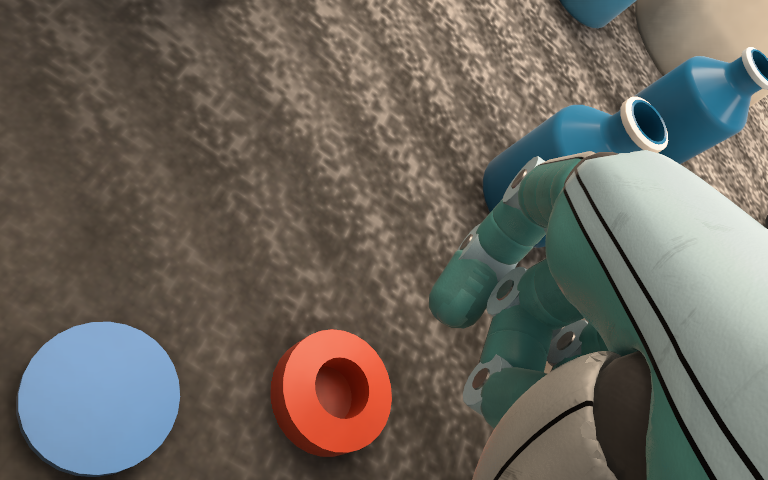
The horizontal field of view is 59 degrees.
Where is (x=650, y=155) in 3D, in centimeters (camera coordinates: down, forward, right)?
(-1.6, 13.1, 5.1)

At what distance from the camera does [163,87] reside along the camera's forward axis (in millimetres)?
242

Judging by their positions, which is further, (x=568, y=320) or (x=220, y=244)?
(x=220, y=244)

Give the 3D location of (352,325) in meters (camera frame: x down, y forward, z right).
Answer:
(0.031, 0.246, -0.011)

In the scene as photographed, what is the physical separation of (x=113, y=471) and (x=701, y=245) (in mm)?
157

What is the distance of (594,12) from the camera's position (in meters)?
0.405

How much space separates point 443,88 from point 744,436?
0.267m

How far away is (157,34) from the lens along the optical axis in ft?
0.818

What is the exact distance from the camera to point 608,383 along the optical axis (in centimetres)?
9.6

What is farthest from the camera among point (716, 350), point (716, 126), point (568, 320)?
point (716, 126)

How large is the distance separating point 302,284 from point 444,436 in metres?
0.076

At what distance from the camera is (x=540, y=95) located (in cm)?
36.4

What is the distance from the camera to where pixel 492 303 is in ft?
0.617

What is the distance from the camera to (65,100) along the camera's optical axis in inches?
8.68

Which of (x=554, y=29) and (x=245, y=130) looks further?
(x=554, y=29)

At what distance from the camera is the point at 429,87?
31.9 cm

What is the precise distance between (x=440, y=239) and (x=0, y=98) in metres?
0.166

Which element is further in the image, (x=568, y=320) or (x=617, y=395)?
(x=568, y=320)

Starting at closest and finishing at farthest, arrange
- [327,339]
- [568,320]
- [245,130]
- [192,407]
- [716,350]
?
1. [716,350]
2. [568,320]
3. [192,407]
4. [327,339]
5. [245,130]

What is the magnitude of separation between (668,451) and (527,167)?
4.58 inches

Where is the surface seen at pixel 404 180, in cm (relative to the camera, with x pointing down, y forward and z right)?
(-2.5, 28.7, 0.9)

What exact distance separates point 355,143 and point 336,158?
0.52 inches

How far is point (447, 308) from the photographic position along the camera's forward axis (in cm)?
19.2
